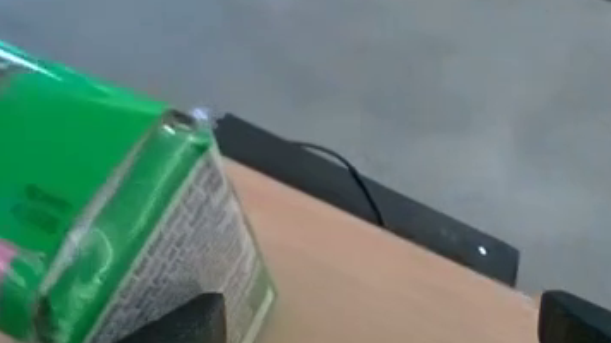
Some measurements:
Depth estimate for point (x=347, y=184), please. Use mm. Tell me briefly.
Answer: Point (x=347, y=184) sits 775 millimetres from the camera.
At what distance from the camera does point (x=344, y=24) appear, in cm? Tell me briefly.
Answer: The range from the camera to point (x=344, y=24) is 154.5 centimetres.
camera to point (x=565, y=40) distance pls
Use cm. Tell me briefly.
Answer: Along the camera's viewing axis, point (x=565, y=40) is 151.2 centimetres out.
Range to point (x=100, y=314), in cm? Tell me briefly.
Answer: In this image, the depth of point (x=100, y=314) is roughly 7.6 centimetres.
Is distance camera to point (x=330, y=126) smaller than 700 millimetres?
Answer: no
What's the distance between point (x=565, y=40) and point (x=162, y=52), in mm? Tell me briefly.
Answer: As the crow flies, point (x=565, y=40) to point (x=162, y=52) is 1089 millimetres.
